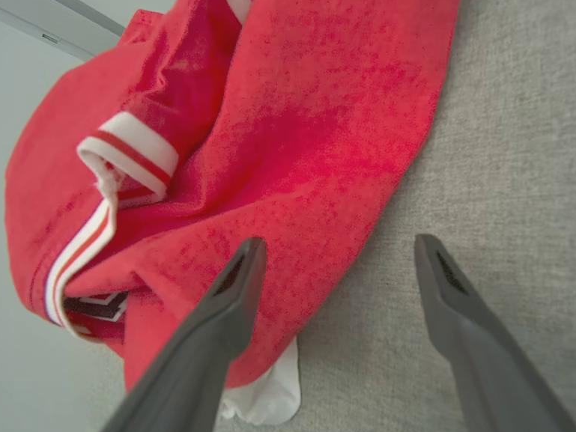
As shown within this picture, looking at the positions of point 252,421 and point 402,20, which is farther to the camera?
point 252,421

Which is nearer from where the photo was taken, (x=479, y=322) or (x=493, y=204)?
(x=479, y=322)

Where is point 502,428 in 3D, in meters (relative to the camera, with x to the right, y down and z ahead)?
(0.036, 0.036, 0.058)

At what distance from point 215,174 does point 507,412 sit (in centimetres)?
11.8

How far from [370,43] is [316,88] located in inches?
1.03

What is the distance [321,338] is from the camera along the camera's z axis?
0.151 m

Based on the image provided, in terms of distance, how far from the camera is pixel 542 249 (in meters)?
0.100

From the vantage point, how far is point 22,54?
898 mm

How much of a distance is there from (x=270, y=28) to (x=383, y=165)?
0.066m

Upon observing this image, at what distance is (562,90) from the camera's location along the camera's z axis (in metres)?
0.108

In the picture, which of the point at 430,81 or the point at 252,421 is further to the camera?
the point at 252,421

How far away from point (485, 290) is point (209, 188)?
104 mm

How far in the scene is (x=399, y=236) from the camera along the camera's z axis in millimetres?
136

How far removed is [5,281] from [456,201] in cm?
102.1

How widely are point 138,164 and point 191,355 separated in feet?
0.282

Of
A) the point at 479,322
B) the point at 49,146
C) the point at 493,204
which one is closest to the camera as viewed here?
the point at 479,322

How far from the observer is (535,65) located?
11.7 cm

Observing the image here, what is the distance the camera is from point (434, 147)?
135mm

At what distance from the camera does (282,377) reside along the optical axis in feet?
0.529

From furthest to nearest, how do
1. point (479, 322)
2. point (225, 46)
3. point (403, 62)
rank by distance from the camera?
point (225, 46) > point (403, 62) > point (479, 322)

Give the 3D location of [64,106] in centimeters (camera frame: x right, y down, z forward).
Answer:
(-10.5, -5.2, 18.5)

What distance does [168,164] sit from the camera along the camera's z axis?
5.79 inches

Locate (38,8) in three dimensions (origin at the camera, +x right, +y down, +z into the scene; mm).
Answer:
(-589, -493, 919)
